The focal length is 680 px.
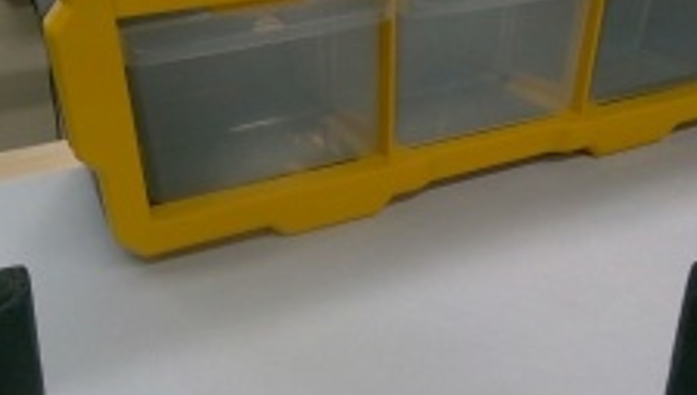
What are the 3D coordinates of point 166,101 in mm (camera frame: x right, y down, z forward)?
(-75, -40, 277)

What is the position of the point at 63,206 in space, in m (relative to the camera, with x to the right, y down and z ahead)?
(-0.146, 0.005, 0.335)

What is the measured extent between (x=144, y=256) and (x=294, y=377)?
10.4 centimetres

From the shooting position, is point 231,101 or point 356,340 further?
point 231,101

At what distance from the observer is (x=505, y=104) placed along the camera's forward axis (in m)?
0.364

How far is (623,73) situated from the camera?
0.396 m

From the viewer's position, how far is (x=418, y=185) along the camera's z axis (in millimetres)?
340

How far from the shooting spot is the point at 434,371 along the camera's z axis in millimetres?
239

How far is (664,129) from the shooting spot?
406 millimetres

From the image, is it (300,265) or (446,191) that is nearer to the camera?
(300,265)

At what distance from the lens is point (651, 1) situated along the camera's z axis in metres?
0.384

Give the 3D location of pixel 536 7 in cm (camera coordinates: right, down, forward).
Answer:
(9.1, -9.2, 34.8)

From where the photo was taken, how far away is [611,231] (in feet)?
1.061

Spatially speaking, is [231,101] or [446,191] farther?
[446,191]

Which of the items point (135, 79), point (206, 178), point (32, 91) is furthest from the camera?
point (32, 91)

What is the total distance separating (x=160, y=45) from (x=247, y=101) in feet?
0.171

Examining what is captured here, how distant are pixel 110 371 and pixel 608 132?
0.955ft

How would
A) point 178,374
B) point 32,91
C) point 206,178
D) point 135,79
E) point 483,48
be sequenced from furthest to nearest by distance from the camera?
point 32,91
point 483,48
point 206,178
point 135,79
point 178,374

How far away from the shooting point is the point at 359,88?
0.318m

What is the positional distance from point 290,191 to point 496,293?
100mm

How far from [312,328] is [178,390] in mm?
57

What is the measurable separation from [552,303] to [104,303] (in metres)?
0.182

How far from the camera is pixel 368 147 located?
0.333 metres
